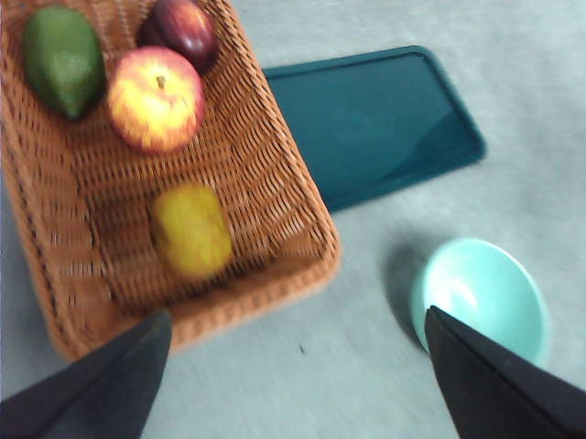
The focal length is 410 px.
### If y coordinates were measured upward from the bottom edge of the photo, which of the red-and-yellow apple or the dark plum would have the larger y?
the dark plum

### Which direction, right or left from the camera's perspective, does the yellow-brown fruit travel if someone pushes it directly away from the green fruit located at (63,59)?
right

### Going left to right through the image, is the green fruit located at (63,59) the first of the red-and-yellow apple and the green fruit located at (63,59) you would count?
yes

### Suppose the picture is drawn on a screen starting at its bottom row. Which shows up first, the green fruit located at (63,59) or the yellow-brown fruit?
the yellow-brown fruit

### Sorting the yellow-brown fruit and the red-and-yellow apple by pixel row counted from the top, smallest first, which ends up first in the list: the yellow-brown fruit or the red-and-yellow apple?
the red-and-yellow apple

